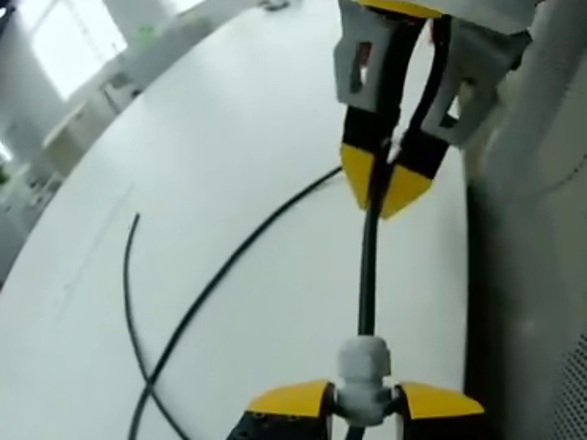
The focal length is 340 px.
[request] Is the distance from the camera to the white gland at (x=361, y=377) smaller than the distance from the camera to the spot at (x=402, y=306)? Write 1 for yes and 0 for no.
[reply] 1
[request] Give me the range from the camera to the spot at (x=345, y=393). (in millimeters) Number only.
[reply] 99
[request] What's the depth to the spot at (x=154, y=146) in millimeters? Number only.
[reply] 672
[request] How far is the spot at (x=143, y=119) from me, looking through this camera in millimeters? Number only.
[reply] 895
[request] What's the z-distance of the spot at (x=442, y=273) from the camera in millimeters? Number only.
[reply] 228
